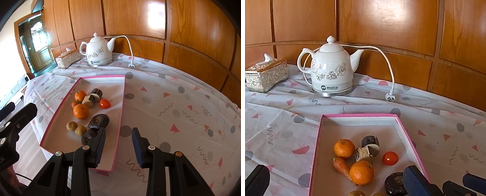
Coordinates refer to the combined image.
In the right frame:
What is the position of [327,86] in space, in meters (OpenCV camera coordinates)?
(-0.125, -0.039, 0.520)

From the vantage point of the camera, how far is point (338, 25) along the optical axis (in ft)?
1.994

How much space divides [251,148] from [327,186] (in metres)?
0.198

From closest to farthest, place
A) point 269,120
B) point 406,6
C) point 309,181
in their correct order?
point 309,181 < point 269,120 < point 406,6

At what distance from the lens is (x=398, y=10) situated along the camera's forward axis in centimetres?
50.7

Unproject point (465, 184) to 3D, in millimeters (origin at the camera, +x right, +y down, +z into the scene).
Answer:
(148, 111, 169)

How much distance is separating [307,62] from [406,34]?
17.10 inches

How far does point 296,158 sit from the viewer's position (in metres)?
0.277

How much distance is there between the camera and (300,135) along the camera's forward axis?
0.342m

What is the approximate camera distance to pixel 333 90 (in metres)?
0.529

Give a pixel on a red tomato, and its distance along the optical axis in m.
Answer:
(390,158), 0.275 m

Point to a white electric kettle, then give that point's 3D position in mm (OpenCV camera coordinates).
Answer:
(331, 69), at (-106, -93, 496)

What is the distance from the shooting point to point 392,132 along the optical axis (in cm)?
37.8

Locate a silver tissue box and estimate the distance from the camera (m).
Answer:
[266,75], 0.535 m

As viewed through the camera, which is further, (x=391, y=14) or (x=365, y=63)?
(x=365, y=63)

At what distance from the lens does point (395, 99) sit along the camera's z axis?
549mm

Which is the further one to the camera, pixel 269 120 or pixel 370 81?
pixel 370 81

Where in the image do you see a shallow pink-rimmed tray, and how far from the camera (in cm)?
(314, 172), 23.4 cm

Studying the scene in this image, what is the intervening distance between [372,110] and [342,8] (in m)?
0.421

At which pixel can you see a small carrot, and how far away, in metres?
(341, 164), 0.254 metres

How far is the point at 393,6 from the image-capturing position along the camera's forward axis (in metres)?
0.507

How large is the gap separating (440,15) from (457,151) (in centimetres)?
43.6
